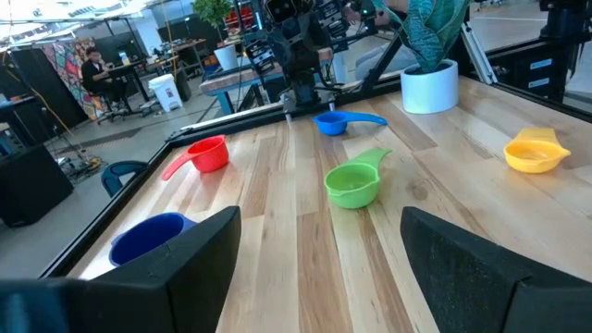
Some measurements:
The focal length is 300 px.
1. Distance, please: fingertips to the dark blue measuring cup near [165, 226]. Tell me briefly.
The separation between the fingertips and the dark blue measuring cup near [165, 226] measures 31.4cm.
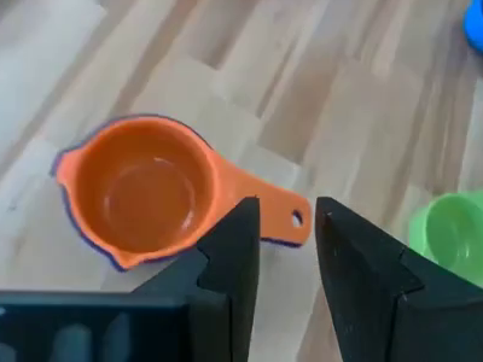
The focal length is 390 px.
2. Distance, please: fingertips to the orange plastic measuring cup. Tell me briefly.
The separation between the fingertips and the orange plastic measuring cup measures 17.3cm.
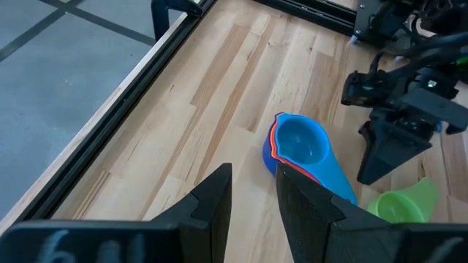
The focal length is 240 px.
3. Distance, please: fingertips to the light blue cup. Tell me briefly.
The separation between the fingertips and the light blue cup measures 23.2cm.
